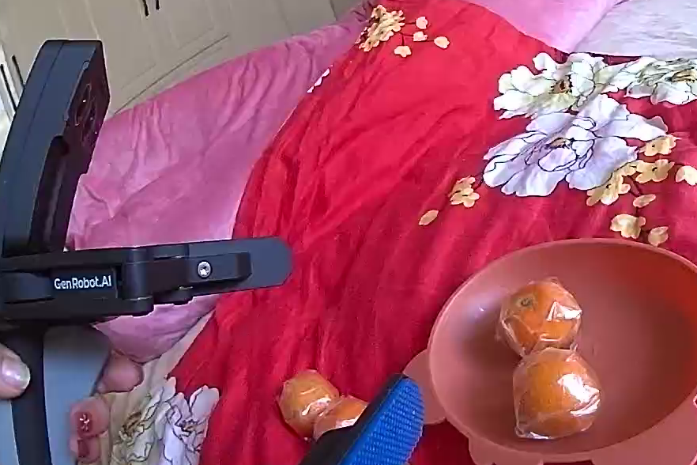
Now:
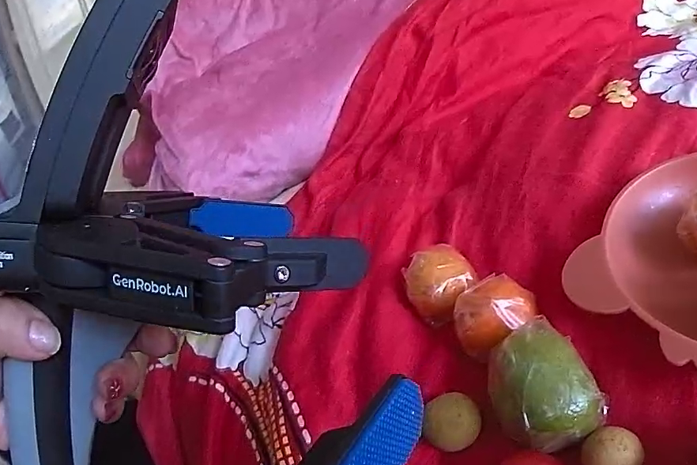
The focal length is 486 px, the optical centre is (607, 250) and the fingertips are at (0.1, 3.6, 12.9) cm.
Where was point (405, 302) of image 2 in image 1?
[284, 424]
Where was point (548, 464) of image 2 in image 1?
out of view
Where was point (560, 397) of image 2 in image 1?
out of view
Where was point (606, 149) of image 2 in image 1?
[445, 256]
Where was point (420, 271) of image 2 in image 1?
[288, 398]
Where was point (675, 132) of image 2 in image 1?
[510, 226]
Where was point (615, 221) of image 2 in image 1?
[441, 332]
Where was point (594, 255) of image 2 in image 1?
[422, 369]
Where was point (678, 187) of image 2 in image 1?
[502, 288]
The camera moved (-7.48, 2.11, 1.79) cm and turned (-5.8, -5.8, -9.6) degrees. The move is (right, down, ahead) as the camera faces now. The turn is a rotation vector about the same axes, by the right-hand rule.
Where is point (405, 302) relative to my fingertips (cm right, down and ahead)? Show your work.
Match in image 1: (284, 424)
Lens distortion: too large to triangulate
Estimated depth ≈ 24.2 cm
Right of the camera ≈ -10.8 cm
Down from the camera ≈ 2.8 cm
Offset = (right, down, depth) − fingertips = (-10.8, 2.8, 24.2) − (0.1, 3.6, 12.9) = (-10.9, -0.8, 11.3) cm
Would closing now pinch that exact spot? no
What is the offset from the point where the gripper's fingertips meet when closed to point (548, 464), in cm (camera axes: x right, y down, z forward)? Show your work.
Match in image 1: out of view, so can't triangulate
Estimated depth ≈ 16.9 cm
Right of the camera ≈ -2.2 cm
Down from the camera ≈ 8.0 cm
Offset = (right, down, depth) − fingertips = (-2.2, 8.0, 16.9) − (0.1, 3.6, 12.9) = (-2.3, 4.4, 4.0) cm
Would closing now pinch that exact spot? no
